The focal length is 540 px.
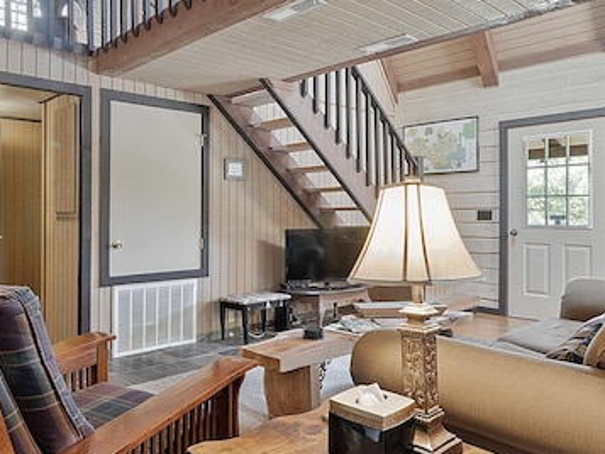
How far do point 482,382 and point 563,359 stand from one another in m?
0.44

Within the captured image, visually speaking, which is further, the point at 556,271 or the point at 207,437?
the point at 556,271

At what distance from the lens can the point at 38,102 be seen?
466 centimetres

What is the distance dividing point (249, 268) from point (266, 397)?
106 inches

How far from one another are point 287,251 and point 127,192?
166 cm

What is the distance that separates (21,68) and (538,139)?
16.3 ft

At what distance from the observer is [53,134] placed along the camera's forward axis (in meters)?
4.38

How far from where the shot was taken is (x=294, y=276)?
5.26 meters

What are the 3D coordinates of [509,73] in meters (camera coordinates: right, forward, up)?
(2.12, 6.11, 1.61)

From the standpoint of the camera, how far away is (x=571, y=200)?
5.73 meters

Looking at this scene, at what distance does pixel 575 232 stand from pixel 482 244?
919mm

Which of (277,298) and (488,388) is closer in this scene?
(488,388)

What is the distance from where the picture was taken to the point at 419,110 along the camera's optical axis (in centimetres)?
685

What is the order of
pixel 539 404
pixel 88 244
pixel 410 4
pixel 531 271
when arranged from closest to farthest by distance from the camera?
pixel 539 404 → pixel 410 4 → pixel 88 244 → pixel 531 271

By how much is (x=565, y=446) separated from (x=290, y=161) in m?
4.23

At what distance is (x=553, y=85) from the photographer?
584 centimetres

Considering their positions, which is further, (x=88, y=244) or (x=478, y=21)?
(x=88, y=244)

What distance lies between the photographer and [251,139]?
5262 millimetres

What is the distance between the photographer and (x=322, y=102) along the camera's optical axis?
527 cm

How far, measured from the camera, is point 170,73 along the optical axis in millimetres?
4161

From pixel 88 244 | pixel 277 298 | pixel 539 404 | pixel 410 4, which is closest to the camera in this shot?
pixel 539 404

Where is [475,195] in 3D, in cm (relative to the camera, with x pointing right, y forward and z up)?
(187, 637, 35)

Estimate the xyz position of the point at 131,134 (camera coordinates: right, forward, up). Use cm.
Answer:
(-143, 433, 77)
